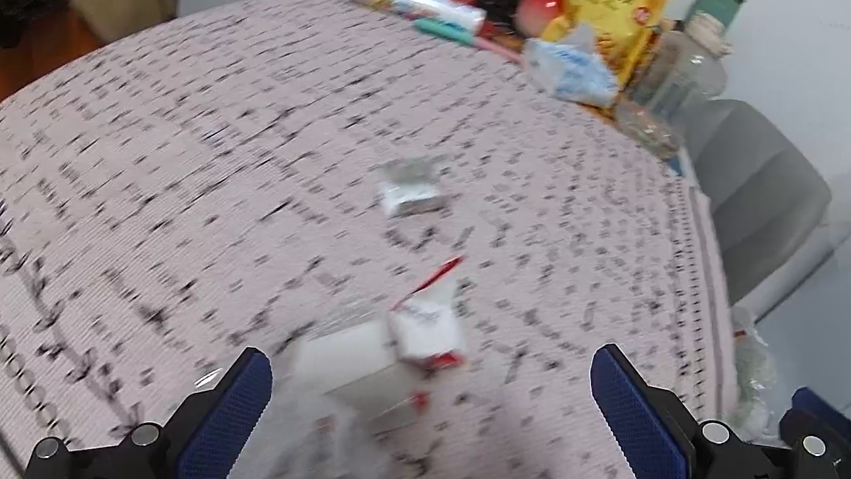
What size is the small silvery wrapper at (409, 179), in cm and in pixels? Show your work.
Real size: about 3.5 cm
Opposite edges: (406, 160), (416, 212)
Size in pixels = sqrt((416 - 406)^2 + (212 - 160)^2) = 53 px
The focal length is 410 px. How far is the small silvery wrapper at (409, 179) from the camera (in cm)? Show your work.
Depth = focal length * real size / size in pixels = 410 * 3.5 / 53 = 27.1 cm
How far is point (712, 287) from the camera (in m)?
0.349
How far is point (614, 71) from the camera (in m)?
0.644
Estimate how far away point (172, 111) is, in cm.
24.9
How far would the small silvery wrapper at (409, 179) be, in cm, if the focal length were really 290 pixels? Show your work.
Depth = focal length * real size / size in pixels = 290 * 3.5 / 53 = 19.2 cm
